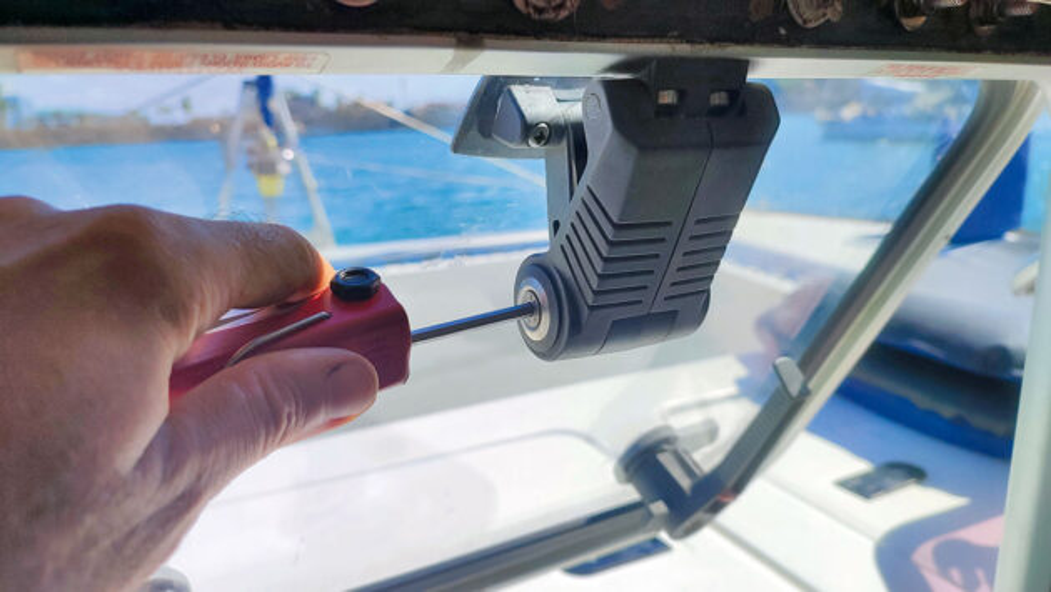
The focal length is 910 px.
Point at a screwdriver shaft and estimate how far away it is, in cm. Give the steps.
Location: (472, 322)
Endpoints: (412, 337), (534, 307)
Apparent size = √((534 - 412)² + (337 - 307)²) = 126 px
True size ≈ 4.6 cm
Distance = focal length · true size / apparent size = 910 · 4.6 / 126 = 33.2 cm
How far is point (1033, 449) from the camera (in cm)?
43.3
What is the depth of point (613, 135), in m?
0.289
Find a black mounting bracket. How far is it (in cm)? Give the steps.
Location: (626, 192)
Endpoints: (573, 356), (669, 59)
Apparent size = √((669 - 573)² + (356 - 59)²) = 312 px
True size ≈ 10.8 cm
Distance = focal length · true size / apparent size = 910 · 10.8 / 312 = 31.5 cm
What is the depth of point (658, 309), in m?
0.331
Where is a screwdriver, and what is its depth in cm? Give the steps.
Location: (329, 327)
Endpoints: (172, 367), (536, 304)
Apparent size = √((536 - 172)² + (367 - 304)²) = 369 px
True size ≈ 11.6 cm
Distance = focal length · true size / apparent size = 910 · 11.6 / 369 = 28.6 cm
